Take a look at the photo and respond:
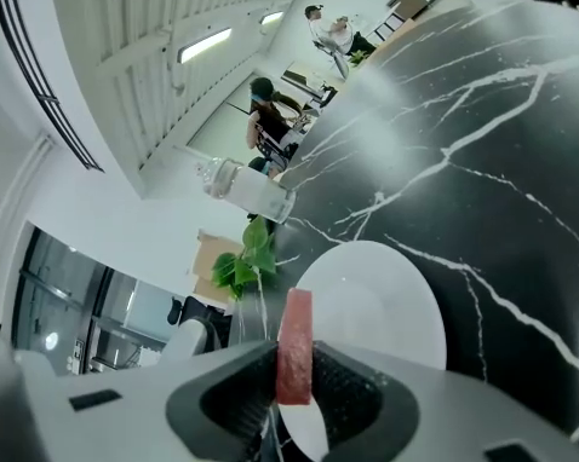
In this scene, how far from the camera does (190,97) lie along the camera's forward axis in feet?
9.357

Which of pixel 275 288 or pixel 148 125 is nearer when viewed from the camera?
pixel 275 288

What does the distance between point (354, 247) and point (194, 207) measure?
315.8cm

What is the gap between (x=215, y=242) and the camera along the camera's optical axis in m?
2.725

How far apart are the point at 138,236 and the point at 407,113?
331.4cm

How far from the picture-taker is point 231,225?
118.13 inches

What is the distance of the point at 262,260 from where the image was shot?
32.2 cm

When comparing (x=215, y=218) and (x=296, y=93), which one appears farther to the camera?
(x=296, y=93)

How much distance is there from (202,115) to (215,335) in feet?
14.184

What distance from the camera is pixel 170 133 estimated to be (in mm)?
2889

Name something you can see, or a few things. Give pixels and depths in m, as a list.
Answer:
- meat (296, 329): 0.097 m
- plate (384, 301): 0.093 m

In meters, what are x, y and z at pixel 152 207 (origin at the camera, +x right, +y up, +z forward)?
(-2.172, 0.419, 2.543)

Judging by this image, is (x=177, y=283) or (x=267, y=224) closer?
(x=267, y=224)

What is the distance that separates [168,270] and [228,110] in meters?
3.539

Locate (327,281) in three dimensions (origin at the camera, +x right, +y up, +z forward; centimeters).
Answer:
(3.2, -4.2, 14.7)

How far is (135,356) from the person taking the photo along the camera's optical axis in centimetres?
203.5

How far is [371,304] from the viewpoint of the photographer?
102 mm

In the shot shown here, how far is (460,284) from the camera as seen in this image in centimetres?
6.2
